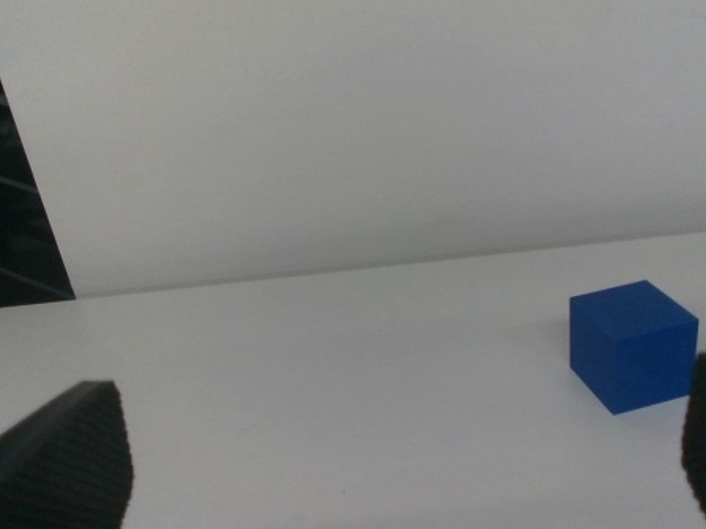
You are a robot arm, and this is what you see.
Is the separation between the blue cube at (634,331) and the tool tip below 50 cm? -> yes
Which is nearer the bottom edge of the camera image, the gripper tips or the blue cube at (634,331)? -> the gripper tips
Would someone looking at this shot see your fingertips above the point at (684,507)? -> yes
